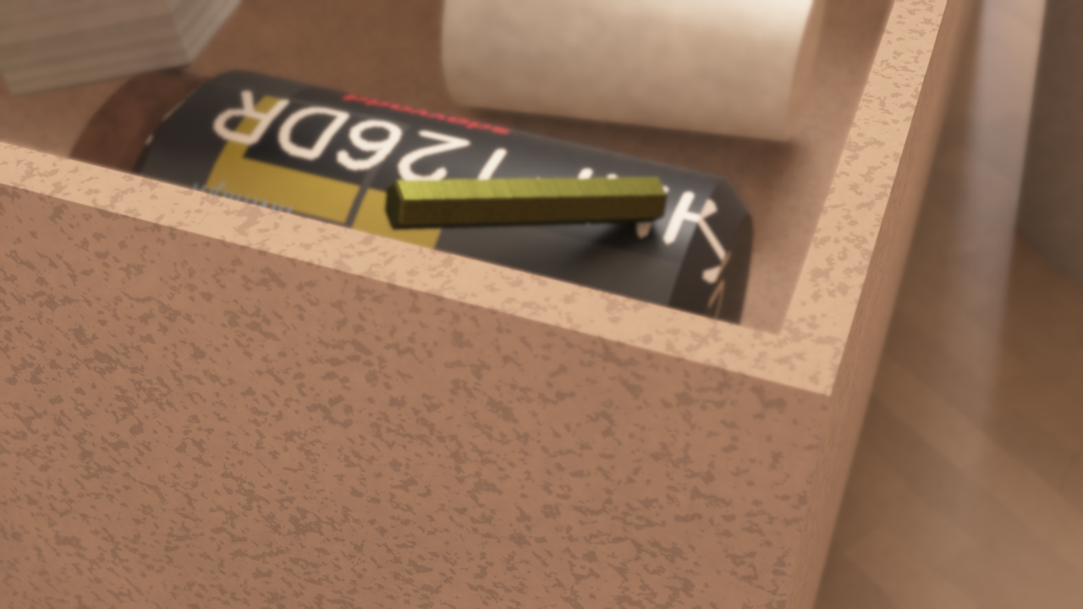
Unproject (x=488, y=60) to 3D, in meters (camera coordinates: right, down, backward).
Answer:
(-0.014, -0.067, -0.406)

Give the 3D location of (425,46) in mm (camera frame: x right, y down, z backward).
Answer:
(-37, -81, -469)

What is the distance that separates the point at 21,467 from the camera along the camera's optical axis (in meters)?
0.183

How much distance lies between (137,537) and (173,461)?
0.019 metres

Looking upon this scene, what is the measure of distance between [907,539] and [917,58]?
0.189m

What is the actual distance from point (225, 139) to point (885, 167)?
17.7 centimetres

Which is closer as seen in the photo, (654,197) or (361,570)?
(361,570)

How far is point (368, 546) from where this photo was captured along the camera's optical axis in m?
0.168

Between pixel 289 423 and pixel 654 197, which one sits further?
pixel 654 197

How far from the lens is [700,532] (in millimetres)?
147

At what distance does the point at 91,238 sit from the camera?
0.149m

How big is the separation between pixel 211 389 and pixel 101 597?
2.11 inches

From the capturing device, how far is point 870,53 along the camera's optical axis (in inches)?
18.51

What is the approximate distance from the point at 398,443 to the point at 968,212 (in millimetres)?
301

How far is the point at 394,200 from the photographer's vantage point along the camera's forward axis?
0.832 feet

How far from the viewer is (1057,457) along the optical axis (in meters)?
0.353

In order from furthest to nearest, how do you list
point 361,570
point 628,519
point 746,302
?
point 746,302, point 361,570, point 628,519

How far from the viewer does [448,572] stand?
0.544 feet

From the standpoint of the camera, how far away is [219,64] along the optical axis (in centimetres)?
46.0

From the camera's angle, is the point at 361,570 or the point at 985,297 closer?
the point at 361,570

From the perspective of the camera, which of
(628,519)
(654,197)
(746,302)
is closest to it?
(628,519)

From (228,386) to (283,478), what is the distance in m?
0.014

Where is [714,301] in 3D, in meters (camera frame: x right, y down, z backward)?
(0.033, -0.001, -0.285)
